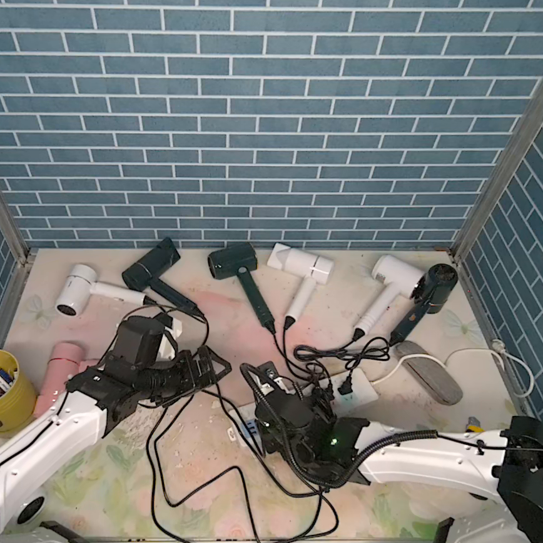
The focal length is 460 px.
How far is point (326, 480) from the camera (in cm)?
61.2
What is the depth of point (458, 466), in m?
0.495
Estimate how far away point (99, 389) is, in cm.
59.9
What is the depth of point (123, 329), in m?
0.647
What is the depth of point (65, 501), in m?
0.835
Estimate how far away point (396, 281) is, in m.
1.119
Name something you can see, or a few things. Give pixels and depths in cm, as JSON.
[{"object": "dark green dryer right corner", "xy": [430, 293], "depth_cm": 106.8}, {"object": "dark green dryer angled nozzle", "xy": [146, 273], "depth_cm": 111.4}, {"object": "white hair dryer", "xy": [78, 285], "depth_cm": 109.3}]
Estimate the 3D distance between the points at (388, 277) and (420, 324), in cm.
13.4
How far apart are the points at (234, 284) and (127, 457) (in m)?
0.485
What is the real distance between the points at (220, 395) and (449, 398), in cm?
46.6
